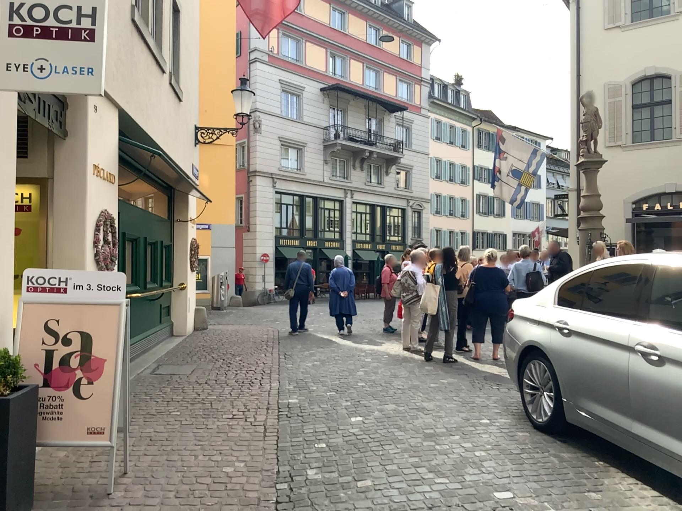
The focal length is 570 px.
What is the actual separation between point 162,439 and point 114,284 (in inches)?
55.2

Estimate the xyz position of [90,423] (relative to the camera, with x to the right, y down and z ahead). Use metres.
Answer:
(-1.50, 1.03, 3.49)

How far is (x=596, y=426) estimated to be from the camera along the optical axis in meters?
3.85

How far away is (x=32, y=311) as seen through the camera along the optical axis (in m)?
3.58

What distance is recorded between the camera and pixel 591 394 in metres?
3.86

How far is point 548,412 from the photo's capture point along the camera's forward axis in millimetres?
4453

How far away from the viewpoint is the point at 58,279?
3691 millimetres

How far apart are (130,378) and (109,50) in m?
2.09

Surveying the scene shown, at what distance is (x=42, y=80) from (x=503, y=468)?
3.77 m

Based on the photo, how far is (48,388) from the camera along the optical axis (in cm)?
351

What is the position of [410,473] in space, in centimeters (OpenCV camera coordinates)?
(49, 143, 372)

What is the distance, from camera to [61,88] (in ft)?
11.0

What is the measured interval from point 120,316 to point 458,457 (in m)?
2.49

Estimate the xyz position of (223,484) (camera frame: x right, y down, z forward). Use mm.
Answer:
(-718, 1472, 3656)

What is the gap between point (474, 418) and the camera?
4961 mm

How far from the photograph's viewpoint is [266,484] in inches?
144
